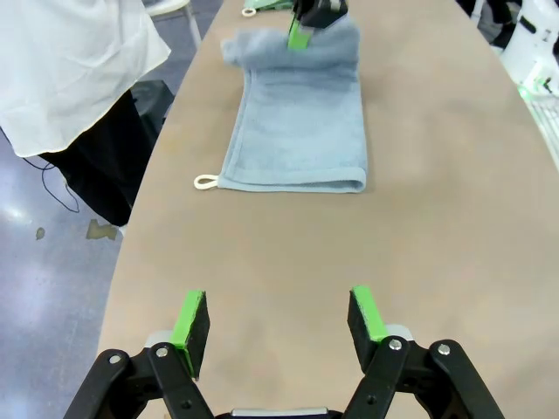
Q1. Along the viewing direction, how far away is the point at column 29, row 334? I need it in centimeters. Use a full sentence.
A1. The range from the camera to the point at column 29, row 334 is 117.3 centimeters.

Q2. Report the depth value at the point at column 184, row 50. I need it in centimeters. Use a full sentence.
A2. The distance from the camera to the point at column 184, row 50 is 210.6 centimeters.

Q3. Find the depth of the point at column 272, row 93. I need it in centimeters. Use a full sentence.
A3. The distance from the camera to the point at column 272, row 93 is 44.1 centimeters.

